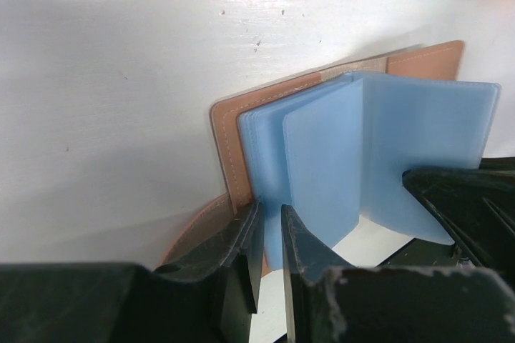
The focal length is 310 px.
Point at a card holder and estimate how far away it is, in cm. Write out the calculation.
Location: (334, 139)
Endpoints: (251, 179), (484, 145)
Size in pixels = √((484 - 251)² + (179 - 145)²) = 235 px
Actual size ≈ 11.6 cm
Depth = focal length × actual size / size in pixels = 310 × 11.6 / 235 = 15.3 cm
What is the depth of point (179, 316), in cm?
4.7
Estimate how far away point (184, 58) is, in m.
0.11
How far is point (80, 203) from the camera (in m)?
0.10
